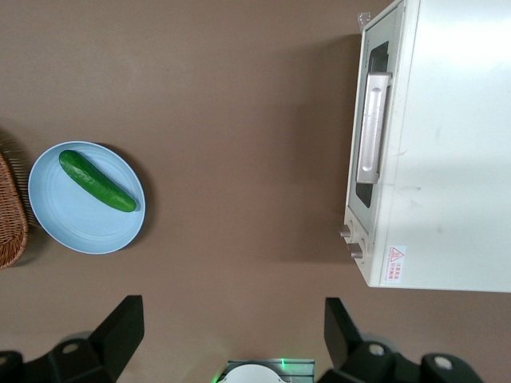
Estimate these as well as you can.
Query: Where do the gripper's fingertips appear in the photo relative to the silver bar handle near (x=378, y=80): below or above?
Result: below
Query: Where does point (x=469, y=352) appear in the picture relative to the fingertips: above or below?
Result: below
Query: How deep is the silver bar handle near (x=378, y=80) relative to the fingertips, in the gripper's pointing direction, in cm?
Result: about 22.2 cm
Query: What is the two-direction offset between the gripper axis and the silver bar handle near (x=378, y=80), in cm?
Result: right 14.7 cm; up 15.6 cm
